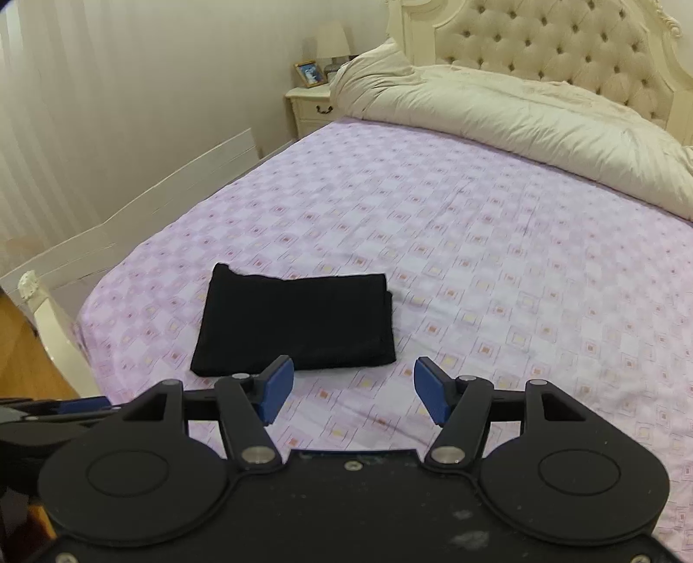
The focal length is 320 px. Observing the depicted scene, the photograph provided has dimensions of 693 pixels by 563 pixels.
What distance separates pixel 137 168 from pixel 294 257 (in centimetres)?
114.7

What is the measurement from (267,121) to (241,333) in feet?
5.58

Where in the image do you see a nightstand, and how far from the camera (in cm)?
(309, 110), 180.2 cm

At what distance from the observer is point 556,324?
467 millimetres

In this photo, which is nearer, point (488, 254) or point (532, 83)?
point (488, 254)

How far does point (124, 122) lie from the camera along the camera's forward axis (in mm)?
1030

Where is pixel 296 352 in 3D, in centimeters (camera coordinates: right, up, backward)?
(-8.2, -9.5, -45.5)

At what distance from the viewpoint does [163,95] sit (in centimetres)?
113.6

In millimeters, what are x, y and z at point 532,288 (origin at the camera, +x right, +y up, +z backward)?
(320, -5, -523)

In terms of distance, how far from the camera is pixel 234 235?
0.69 meters

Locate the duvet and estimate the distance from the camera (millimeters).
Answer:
(520, 117), 851 millimeters

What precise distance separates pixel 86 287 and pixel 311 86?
1755 mm

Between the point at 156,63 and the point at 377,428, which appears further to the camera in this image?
the point at 156,63

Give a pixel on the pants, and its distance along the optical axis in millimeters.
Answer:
(299, 322), 485 millimeters

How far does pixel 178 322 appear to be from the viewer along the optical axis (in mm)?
525

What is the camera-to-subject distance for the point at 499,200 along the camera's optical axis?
71.5 centimetres

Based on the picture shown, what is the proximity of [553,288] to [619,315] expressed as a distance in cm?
15.2

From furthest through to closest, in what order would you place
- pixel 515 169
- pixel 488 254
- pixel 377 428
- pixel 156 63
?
pixel 156 63, pixel 515 169, pixel 488 254, pixel 377 428

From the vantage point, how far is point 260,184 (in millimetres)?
863

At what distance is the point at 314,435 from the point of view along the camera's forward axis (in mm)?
388
